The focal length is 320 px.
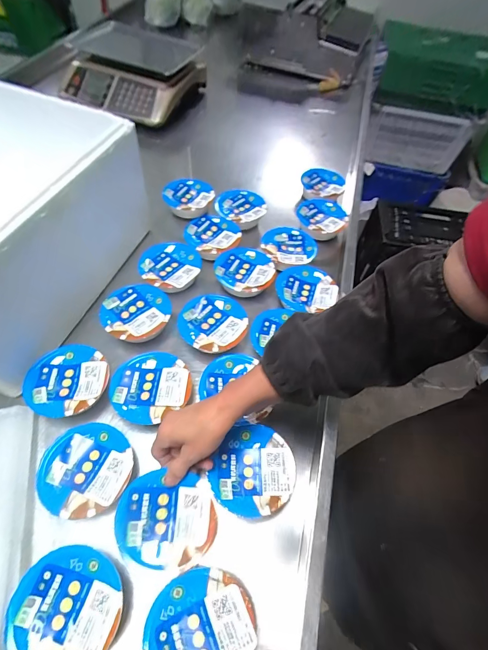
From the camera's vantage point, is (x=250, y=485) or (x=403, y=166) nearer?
(x=250, y=485)

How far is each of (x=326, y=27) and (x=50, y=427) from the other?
151.2 cm

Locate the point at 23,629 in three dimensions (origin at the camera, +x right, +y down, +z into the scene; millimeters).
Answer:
(-232, 321, 313)

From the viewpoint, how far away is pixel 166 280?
60.4 centimetres

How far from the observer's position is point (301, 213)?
760 mm

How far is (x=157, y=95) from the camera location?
3.136 feet

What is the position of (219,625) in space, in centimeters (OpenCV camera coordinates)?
(-2.7, 32.7, 32.3)

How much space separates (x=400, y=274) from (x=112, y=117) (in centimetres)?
50.7

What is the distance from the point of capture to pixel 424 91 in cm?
156.8

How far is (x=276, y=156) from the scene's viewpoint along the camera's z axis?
117.0cm

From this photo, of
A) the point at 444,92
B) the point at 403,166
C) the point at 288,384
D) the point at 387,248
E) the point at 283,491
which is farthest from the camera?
the point at 403,166

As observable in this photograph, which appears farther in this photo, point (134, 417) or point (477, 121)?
point (477, 121)

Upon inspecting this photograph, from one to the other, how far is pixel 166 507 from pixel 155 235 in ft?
1.875

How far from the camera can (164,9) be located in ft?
4.203

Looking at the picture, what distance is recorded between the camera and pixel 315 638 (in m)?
0.322

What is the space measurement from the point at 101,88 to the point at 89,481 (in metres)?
1.040

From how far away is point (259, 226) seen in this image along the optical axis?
768 mm

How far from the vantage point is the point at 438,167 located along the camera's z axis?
6.089 ft

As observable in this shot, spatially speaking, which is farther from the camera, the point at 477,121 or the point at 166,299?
the point at 477,121

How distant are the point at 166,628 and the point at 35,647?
0.132 meters

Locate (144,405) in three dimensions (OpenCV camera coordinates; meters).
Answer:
(-0.145, 0.119, 0.454)

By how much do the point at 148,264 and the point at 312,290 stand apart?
12.58 inches

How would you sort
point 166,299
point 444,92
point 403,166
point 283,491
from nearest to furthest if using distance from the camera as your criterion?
point 283,491 → point 166,299 → point 444,92 → point 403,166
